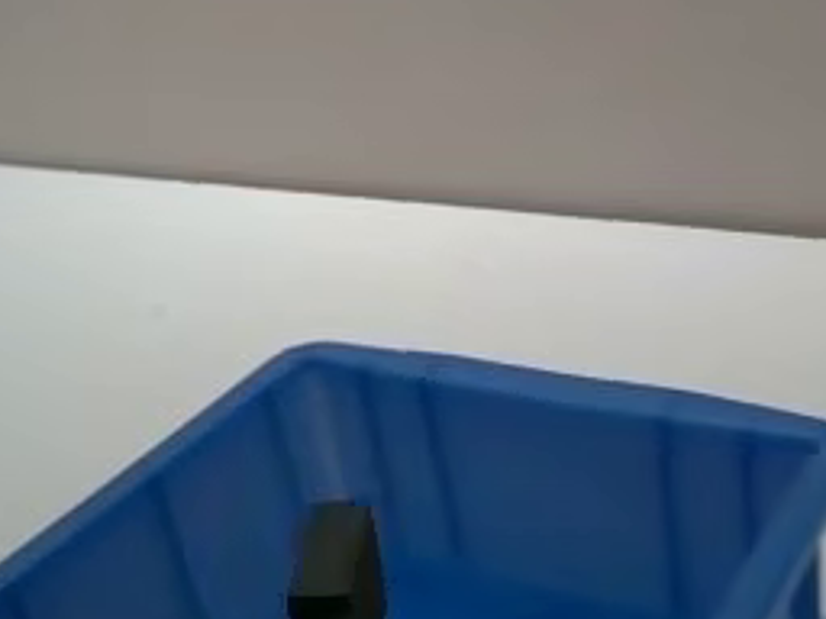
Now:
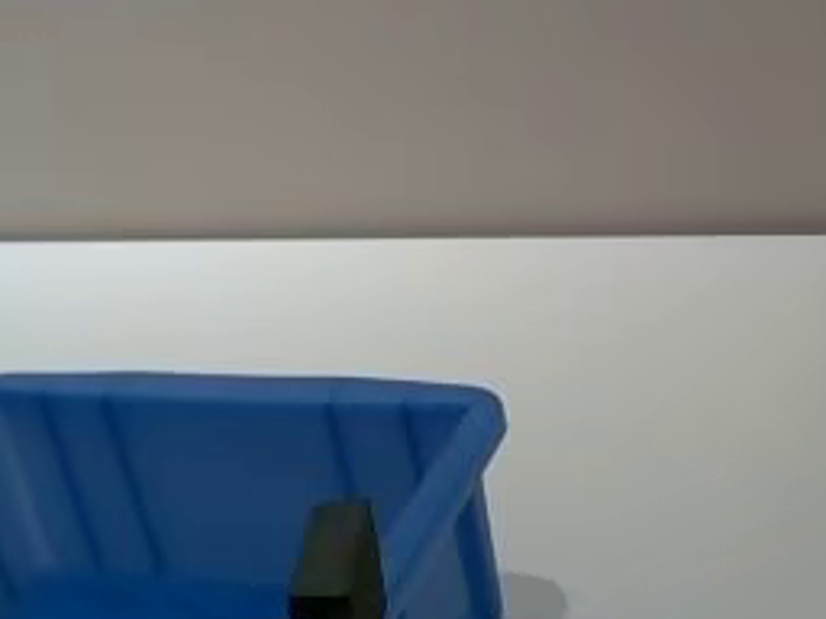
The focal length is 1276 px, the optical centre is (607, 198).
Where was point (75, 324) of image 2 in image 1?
[374, 288]
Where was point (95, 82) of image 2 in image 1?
[407, 46]
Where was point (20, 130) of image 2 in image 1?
[331, 89]
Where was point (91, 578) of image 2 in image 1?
[390, 562]
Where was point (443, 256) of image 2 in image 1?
[746, 254]
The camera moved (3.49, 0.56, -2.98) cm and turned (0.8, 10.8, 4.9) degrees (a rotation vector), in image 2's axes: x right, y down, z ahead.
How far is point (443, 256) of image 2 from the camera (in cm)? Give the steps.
In image 1: (746, 254)
Lens distortion: small
Without the rotation = (746, 254) rotated by (-0.8, -10.8, -4.9) degrees = (510, 270)
Shift in x = 510 - 443 = 67 px
Pixels from centre = 510 - 607 = -97 px
Depth = (focal length * move right - pixels from centre * move ahead) / shift = (1276 * 3.49 - (-97) * (-2.98)) / 67 = (4453.24 - 289.06) / 67 = 4164.18 / 67 = 62.2 cm
